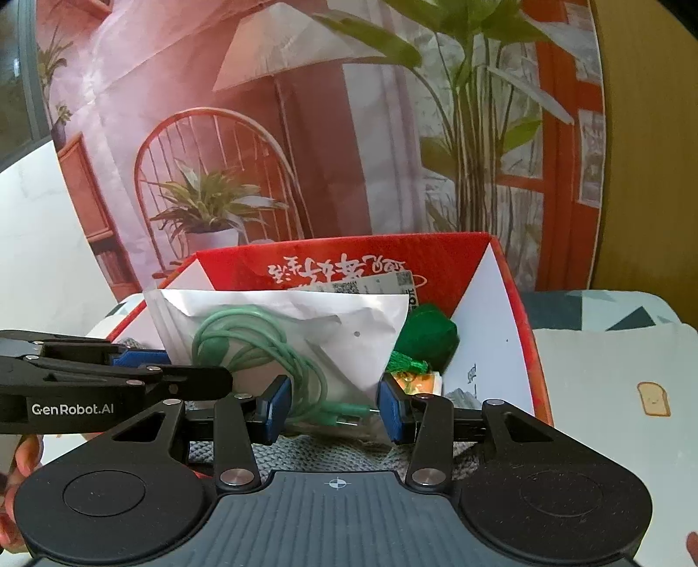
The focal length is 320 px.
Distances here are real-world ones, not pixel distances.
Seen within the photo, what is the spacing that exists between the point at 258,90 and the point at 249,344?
45.6 centimetres

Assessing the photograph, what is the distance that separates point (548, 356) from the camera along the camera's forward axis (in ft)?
0.905

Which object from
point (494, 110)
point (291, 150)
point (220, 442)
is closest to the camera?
point (220, 442)

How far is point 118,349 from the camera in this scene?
0.167 metres

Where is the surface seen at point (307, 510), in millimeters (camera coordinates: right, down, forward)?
(-5, 36, 49)

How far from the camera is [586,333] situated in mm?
284

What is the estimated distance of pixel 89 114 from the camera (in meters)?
0.506

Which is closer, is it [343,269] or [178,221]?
[343,269]

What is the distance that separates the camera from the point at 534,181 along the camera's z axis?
38.2 cm

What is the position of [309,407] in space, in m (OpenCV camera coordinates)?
(-0.011, 0.049, 0.148)

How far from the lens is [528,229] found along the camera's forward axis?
0.423m

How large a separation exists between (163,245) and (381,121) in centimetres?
55.3

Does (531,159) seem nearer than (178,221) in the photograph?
Yes

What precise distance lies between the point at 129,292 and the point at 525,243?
0.974 metres

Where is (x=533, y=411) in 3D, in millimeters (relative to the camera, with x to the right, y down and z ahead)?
(85, 46, 114)

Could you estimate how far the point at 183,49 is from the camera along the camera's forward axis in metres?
0.390

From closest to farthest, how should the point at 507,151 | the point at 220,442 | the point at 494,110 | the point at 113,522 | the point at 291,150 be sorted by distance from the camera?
1. the point at 113,522
2. the point at 220,442
3. the point at 494,110
4. the point at 507,151
5. the point at 291,150

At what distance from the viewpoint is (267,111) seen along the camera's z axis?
1.446 ft

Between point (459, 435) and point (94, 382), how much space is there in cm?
12.4

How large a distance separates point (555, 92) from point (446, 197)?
243 millimetres

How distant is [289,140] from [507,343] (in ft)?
1.455

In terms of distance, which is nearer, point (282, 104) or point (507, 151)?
point (507, 151)

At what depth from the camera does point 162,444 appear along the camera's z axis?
0.063 meters
